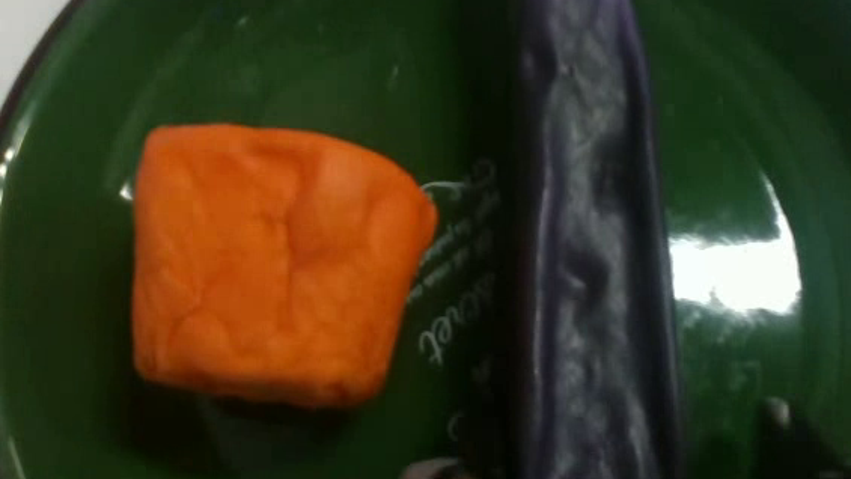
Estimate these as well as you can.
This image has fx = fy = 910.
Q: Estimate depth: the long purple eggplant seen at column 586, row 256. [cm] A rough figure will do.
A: The camera is 18 centimetres from the long purple eggplant seen at column 586, row 256.
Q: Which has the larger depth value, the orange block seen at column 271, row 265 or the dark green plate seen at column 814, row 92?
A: The dark green plate is more distant.
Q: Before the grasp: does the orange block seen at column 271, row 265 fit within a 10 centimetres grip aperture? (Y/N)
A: Y.
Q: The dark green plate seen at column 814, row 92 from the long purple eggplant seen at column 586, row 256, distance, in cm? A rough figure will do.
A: It comes to 9 centimetres.
